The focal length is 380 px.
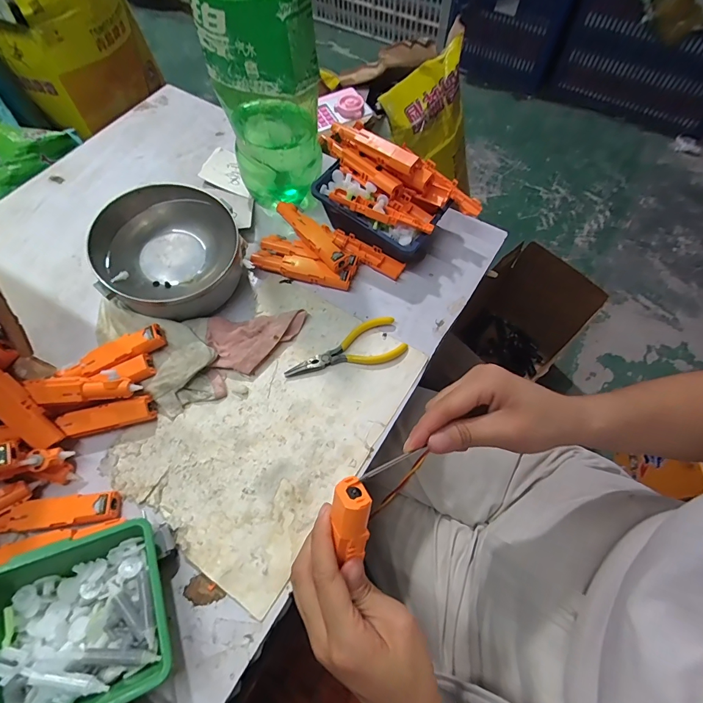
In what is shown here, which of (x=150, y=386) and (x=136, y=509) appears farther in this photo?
(x=150, y=386)

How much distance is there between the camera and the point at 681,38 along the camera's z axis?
1.173 metres

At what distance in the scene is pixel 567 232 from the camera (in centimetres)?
129.1

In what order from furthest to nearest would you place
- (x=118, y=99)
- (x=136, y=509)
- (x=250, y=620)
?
1. (x=118, y=99)
2. (x=136, y=509)
3. (x=250, y=620)

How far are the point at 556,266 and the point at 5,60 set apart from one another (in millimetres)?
1284

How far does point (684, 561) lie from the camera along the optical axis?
0.719ft

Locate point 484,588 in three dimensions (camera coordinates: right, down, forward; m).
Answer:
(0.131, 0.234, 0.376)

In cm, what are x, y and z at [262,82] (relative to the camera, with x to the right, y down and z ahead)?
(-8.3, -25.1, 35.6)

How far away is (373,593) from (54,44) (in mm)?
1099

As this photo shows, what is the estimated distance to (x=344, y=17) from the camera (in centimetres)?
162.7

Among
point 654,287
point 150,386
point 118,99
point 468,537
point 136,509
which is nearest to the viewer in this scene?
point 136,509

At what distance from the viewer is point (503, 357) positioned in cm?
111.1

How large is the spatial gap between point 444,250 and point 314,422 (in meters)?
0.268

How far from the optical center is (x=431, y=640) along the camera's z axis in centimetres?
39.8

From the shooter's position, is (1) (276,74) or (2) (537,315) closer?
(1) (276,74)

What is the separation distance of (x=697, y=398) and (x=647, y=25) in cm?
151.9

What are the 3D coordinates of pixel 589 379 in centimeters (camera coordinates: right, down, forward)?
(68.1, 7.9, 108.9)

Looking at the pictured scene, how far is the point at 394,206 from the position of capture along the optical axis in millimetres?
429

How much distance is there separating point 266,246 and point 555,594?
45.1cm

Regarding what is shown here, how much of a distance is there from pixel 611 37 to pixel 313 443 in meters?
1.719

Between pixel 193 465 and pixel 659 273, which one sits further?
pixel 659 273

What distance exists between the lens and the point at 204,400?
38.1 cm

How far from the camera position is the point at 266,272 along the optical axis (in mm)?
456
